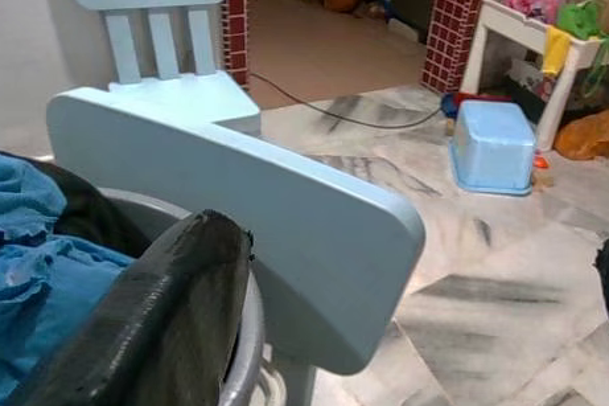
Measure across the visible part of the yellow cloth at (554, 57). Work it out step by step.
Physical span ≈ 13.6 cm
Endpoints: (552, 74), (560, 30)
Span in the image = √((560 - 552)² + (74 - 30)²) = 45 px
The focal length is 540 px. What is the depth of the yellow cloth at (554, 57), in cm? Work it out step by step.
Distance from the camera = focal length · physical span / span in the image = 540 · 13.6 / 45 = 163.2 cm
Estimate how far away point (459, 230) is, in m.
1.49
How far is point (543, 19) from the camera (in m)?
1.78
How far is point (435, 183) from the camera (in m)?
1.65
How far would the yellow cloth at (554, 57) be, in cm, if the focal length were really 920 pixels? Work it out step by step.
Distance from the camera = focal length · physical span / span in the image = 920 · 13.6 / 45 = 278.0 cm
